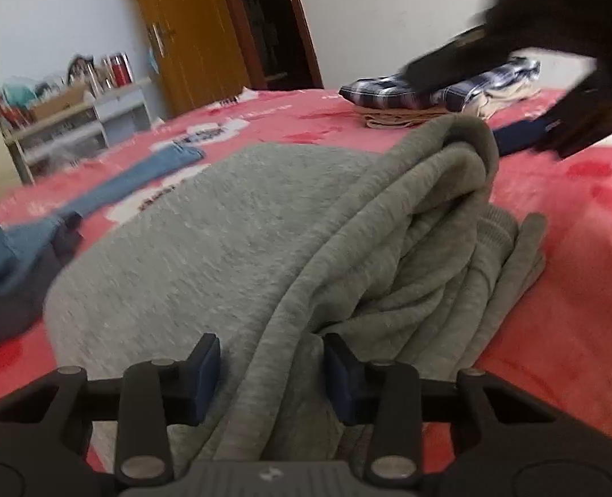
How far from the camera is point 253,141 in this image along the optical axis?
2.449ft

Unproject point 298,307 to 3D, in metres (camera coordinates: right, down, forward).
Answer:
(-0.002, 0.018, 0.132)

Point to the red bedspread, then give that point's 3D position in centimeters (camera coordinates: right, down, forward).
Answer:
[578, 311], at (14.6, 3.3, 19.1)

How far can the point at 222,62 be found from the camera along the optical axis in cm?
273.3

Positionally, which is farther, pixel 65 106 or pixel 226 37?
pixel 226 37

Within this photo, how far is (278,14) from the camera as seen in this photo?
292.9 cm

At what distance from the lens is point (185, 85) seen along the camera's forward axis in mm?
2481

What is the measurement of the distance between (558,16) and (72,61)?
2927 millimetres

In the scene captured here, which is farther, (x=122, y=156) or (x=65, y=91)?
(x=65, y=91)

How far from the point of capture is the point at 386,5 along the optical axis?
5.546ft

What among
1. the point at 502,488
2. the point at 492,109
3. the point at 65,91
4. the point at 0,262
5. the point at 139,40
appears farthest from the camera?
the point at 139,40

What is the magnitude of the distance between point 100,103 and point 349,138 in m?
2.066

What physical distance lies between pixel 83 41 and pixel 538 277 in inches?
115.79

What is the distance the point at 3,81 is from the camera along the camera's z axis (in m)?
2.054

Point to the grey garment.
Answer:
(265, 231)

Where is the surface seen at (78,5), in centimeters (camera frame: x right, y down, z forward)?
(-147.2, -162.0, 217.7)

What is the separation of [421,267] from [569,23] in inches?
4.43

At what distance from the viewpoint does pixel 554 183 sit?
12.36 inches

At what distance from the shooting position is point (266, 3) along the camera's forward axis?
9.668 feet
